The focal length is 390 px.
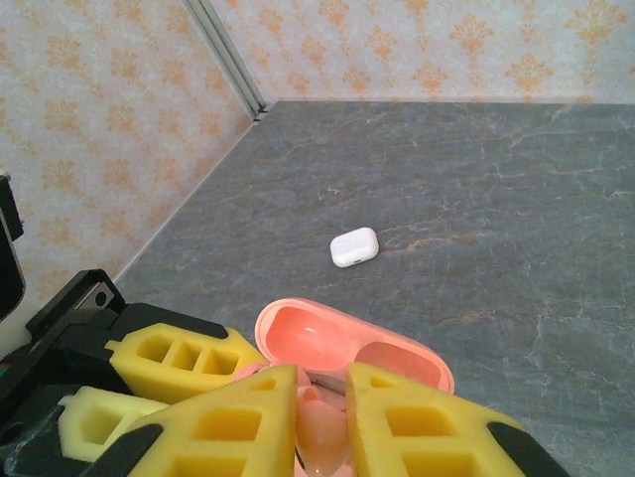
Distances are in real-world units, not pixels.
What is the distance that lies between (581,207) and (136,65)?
28.57 inches

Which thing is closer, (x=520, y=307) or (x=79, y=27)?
(x=520, y=307)

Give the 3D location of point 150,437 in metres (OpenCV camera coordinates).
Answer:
(-0.027, 0.032, 0.060)

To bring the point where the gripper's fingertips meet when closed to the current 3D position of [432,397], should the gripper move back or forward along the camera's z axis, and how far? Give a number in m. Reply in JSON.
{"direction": "back", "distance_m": 0.021}

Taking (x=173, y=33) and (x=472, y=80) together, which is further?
(x=173, y=33)

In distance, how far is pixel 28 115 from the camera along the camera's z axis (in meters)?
0.585

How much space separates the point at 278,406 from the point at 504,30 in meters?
0.581

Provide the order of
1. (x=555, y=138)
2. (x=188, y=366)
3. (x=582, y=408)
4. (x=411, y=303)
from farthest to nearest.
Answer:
(x=555, y=138) > (x=411, y=303) > (x=582, y=408) > (x=188, y=366)

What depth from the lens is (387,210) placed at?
1.698 feet

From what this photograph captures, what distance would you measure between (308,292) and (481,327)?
0.203m

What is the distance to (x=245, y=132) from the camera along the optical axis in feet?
2.665

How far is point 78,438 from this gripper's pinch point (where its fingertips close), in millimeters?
71

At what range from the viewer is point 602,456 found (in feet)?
0.923

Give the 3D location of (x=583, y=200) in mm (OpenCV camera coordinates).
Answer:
(284, -38, 416)

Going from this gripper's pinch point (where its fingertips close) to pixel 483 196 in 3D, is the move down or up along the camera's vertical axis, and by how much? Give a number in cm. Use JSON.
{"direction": "up", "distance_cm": 8.3}

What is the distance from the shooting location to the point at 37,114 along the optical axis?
1.946 feet

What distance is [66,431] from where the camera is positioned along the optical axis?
0.349 feet

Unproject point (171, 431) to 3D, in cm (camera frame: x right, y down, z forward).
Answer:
(-2.4, 3.2, 6.2)

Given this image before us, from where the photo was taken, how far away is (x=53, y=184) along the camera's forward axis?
62.8cm

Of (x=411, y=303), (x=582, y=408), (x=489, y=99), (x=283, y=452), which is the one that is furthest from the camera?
(x=489, y=99)

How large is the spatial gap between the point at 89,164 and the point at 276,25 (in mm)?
413

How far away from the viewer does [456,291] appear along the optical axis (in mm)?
406

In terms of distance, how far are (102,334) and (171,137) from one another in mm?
710

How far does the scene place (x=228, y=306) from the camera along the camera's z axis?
1.699 ft

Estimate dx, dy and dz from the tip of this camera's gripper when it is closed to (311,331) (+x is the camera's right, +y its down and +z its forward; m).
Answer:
(-0.004, -0.006, 0.026)

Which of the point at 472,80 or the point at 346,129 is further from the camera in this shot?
the point at 346,129
